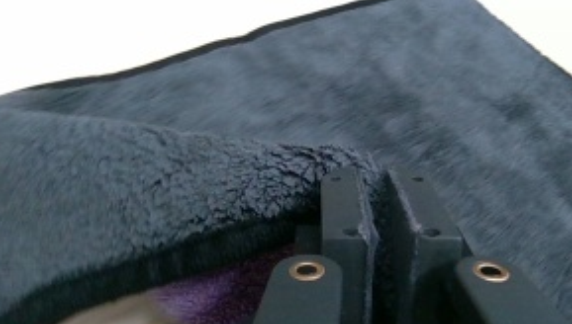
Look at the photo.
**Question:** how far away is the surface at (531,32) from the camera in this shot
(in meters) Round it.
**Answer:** 0.32

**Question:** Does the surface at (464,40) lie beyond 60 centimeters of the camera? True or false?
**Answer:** False

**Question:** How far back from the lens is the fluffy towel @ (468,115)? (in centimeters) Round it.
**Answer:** 23

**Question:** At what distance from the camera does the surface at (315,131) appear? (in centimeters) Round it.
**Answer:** 20

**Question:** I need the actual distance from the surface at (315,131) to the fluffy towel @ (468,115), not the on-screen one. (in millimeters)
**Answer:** 93

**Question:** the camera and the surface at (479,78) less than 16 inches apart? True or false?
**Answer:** True

